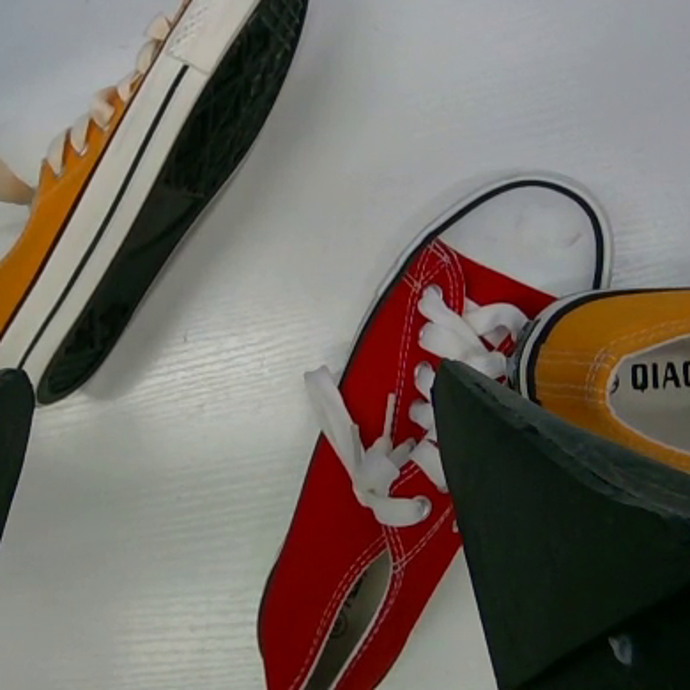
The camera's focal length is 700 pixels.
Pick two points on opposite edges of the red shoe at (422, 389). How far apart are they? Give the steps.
Physical span ≈ 24.6 cm
Opposite edges: (265, 672), (541, 177)
Span in the image = √((541 − 265)² + (672 − 177)²) = 567 px
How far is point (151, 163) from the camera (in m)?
0.286
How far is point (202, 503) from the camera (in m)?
0.345
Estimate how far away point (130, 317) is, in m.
0.342
